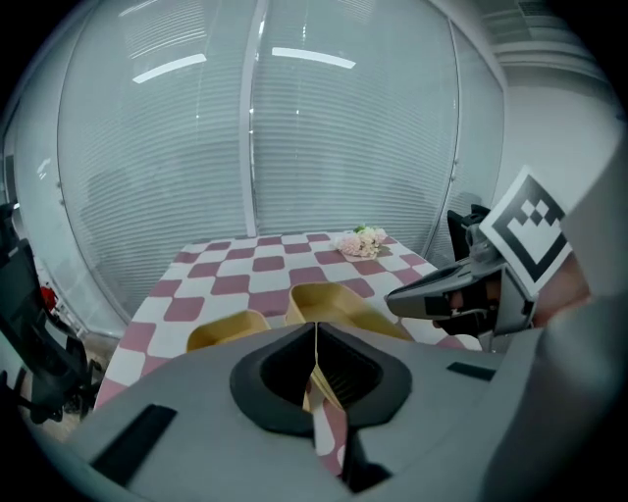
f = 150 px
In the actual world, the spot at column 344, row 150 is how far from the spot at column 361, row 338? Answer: ~598 millimetres.
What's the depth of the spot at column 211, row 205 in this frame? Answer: ~448 millimetres.
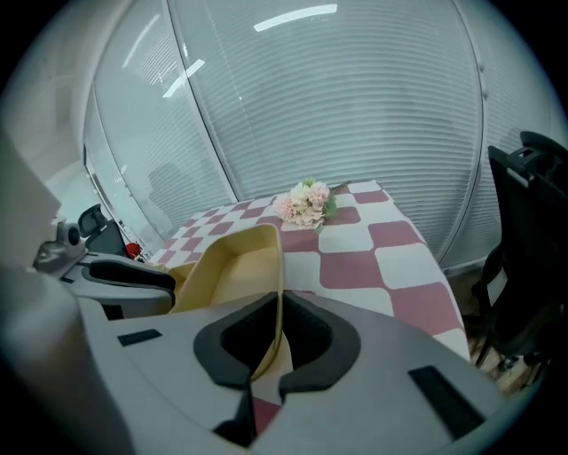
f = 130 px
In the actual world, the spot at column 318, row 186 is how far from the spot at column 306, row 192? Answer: ~24 millimetres.
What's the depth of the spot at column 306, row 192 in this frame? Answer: ~243 millimetres.
